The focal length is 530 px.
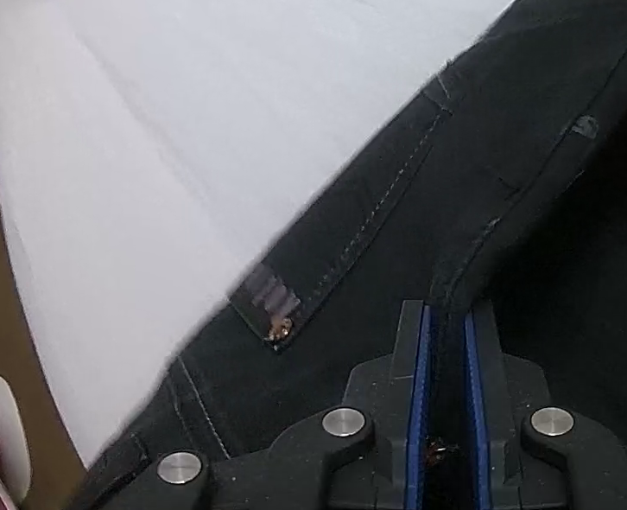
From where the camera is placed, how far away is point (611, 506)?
5.7 centimetres

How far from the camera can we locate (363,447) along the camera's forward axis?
0.258ft

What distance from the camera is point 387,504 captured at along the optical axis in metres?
0.068

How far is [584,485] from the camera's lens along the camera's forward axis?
0.062 meters

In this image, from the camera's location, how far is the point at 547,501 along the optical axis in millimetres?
64

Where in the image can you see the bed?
(255, 28)

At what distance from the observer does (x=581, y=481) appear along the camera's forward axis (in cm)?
6.3
